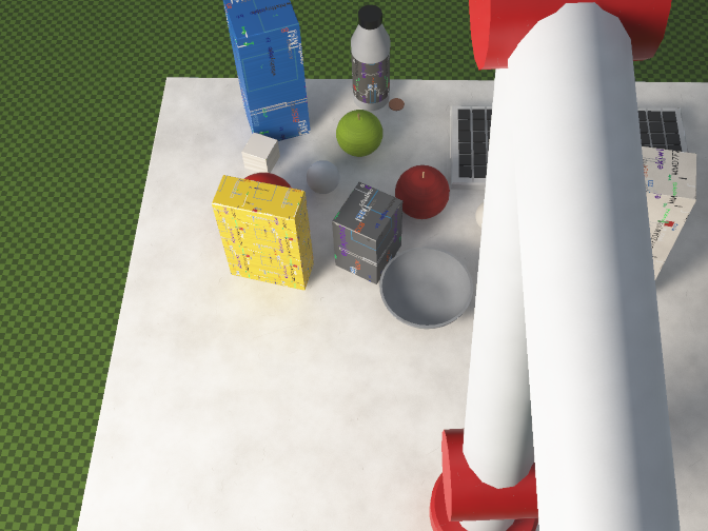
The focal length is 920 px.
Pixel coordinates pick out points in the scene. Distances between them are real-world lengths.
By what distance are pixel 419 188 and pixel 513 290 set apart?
496 millimetres

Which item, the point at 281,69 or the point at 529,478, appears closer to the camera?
the point at 529,478

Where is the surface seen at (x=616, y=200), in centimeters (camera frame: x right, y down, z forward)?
(12.6, -3.1, 44.8)

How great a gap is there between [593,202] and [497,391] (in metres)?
0.30

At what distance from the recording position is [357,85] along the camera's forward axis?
4.029ft

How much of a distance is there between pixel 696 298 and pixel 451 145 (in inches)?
14.00

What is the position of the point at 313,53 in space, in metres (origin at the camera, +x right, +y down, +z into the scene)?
(-0.108, -0.567, 2.454)

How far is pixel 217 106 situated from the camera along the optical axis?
127.2cm

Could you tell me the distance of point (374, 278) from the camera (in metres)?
1.11

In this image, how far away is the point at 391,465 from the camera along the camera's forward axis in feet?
3.30

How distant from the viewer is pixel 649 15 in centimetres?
47.5

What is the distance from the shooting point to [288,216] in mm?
988

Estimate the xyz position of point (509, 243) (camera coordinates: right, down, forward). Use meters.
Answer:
(0.102, -0.014, 0.608)

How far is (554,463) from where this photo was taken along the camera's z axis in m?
0.43

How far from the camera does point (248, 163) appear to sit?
120.4 cm

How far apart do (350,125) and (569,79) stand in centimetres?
73.1

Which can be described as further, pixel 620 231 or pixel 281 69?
pixel 281 69

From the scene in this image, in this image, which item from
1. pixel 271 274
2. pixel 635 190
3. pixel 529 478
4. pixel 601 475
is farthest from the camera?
pixel 271 274

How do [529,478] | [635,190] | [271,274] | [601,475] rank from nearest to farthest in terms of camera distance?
[601,475] < [635,190] < [529,478] < [271,274]

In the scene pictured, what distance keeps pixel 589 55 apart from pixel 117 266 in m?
1.80

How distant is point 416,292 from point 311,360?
153 mm

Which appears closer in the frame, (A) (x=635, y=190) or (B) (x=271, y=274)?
(A) (x=635, y=190)

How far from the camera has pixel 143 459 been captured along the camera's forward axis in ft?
3.33
